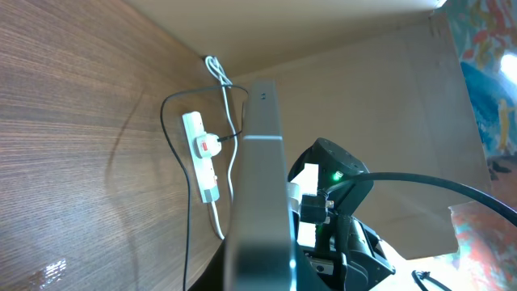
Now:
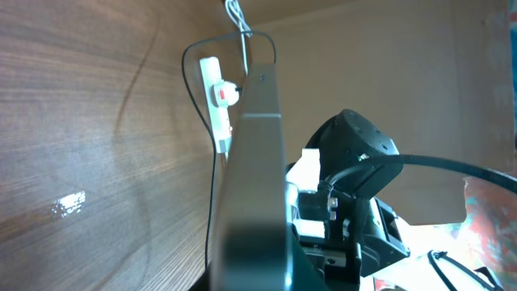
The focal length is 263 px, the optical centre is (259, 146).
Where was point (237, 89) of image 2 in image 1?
[219, 139]
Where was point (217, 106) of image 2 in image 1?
[201, 157]
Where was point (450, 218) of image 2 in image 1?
[442, 248]
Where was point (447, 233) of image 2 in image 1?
[449, 263]
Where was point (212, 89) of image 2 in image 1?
[195, 141]
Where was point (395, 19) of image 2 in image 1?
[362, 65]
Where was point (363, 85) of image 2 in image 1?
[340, 125]
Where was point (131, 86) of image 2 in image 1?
[115, 148]
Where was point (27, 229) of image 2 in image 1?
out of view
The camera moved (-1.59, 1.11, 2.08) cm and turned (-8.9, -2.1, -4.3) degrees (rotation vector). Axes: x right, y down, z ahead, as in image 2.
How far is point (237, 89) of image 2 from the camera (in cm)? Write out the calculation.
In image 1: (219, 139)
Lens distortion: small
With the camera's turn undone = (219, 139) rotated by (8.9, 2.1, 4.3) degrees = (230, 95)
Disparity in x = 230 - 237 = -7 px, too small to triangulate
Estimated depth ≈ 55.8 cm
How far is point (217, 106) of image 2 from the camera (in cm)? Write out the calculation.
In image 1: (201, 157)
Lens distortion: small
With the camera's turn undone = (201, 157) rotated by (8.9, 2.1, 4.3) degrees = (212, 112)
Disparity in y = 112 - 106 = 6 px, too small to triangulate
Estimated depth ≈ 54.3 cm
